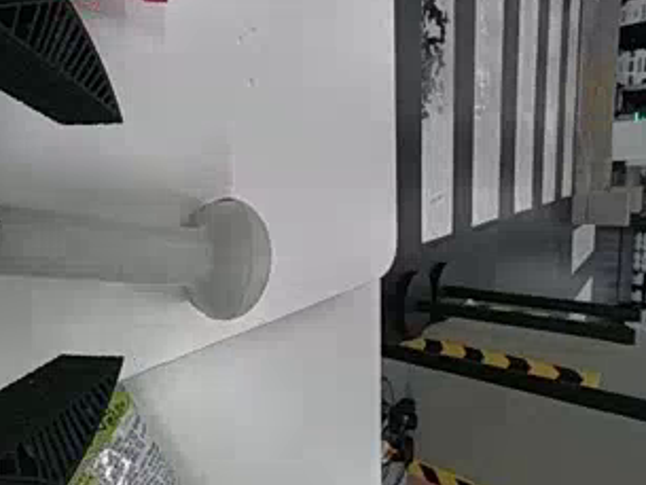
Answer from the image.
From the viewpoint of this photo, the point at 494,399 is 2.1 meters away.
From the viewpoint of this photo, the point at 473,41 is 2.8 meters away.
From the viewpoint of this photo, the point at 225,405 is 0.4 meters away.
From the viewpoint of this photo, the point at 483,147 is 3.1 meters away.
